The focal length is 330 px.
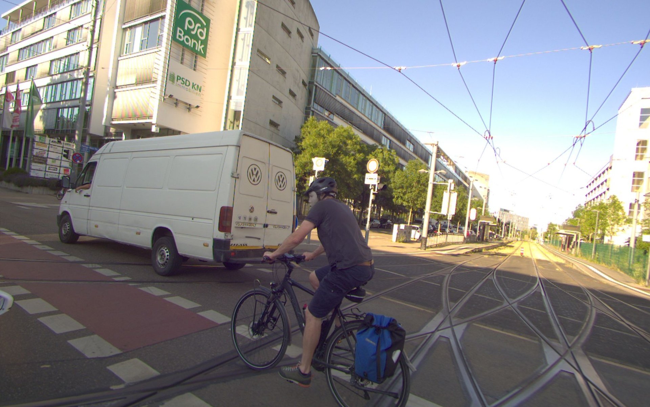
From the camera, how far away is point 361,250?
2472 mm

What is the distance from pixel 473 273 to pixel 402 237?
15005 millimetres

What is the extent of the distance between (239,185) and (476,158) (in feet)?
59.1

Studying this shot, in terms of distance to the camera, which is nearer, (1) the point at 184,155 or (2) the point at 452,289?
(1) the point at 184,155

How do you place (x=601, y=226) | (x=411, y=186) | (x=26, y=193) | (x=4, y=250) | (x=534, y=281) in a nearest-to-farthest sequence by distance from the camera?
(x=4, y=250), (x=534, y=281), (x=26, y=193), (x=411, y=186), (x=601, y=226)

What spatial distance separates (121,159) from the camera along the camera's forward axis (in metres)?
7.14

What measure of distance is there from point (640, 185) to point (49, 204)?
2899 inches

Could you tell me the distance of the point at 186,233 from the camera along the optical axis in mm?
5656

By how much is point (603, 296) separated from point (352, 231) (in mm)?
12882

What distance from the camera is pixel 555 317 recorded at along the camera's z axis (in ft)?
23.2

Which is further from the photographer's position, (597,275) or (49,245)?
(597,275)

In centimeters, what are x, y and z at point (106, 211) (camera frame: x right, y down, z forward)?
(-466, -2, 709)

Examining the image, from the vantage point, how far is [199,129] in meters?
33.1

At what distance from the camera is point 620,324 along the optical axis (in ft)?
23.5

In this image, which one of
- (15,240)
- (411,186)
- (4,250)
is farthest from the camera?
(411,186)

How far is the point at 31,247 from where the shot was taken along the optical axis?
23.8 feet

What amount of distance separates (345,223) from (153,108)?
3222 centimetres

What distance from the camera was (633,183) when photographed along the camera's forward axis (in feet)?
173

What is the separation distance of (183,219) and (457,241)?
3096 centimetres

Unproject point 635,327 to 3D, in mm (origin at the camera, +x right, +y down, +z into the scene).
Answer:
(6587, 2349, 7114)

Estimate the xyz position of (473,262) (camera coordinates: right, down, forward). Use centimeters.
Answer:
(796, 257, 1813)

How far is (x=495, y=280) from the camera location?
11656mm

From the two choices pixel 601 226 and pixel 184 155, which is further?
pixel 601 226
